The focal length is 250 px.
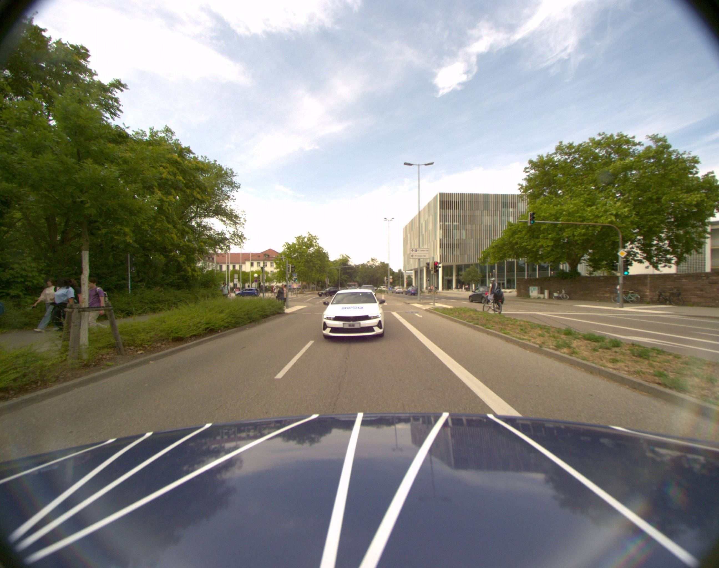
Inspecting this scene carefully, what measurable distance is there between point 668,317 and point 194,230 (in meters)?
38.9

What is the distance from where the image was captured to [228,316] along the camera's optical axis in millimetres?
8882

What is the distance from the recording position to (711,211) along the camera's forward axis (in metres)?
18.6

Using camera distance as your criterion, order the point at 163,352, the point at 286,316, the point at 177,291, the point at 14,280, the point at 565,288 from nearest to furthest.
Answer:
the point at 163,352 < the point at 14,280 < the point at 286,316 < the point at 177,291 < the point at 565,288

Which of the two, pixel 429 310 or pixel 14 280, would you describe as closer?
pixel 14 280

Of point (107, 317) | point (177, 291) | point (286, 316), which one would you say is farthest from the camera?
point (177, 291)

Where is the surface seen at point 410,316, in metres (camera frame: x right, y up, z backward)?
(2.63, -1.53, -13.31)

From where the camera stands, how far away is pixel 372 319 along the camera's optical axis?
287 inches

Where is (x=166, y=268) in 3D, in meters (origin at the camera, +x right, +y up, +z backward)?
(-12.58, 1.20, -16.30)

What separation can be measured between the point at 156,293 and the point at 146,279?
152 cm

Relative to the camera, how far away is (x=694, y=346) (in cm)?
668

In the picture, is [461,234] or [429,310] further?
[461,234]

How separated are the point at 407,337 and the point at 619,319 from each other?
11492 millimetres

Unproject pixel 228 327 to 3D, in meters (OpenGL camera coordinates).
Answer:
(-4.58, -1.42, -8.71)

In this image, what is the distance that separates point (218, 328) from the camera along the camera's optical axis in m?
8.31

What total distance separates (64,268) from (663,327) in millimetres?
24731

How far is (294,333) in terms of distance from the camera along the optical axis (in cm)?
918

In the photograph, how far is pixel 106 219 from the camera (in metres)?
4.59

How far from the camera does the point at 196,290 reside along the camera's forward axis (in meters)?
19.3

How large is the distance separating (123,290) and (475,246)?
2962 inches

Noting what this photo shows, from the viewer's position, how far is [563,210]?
2078cm

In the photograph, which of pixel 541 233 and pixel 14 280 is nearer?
pixel 14 280

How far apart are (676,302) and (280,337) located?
2580cm
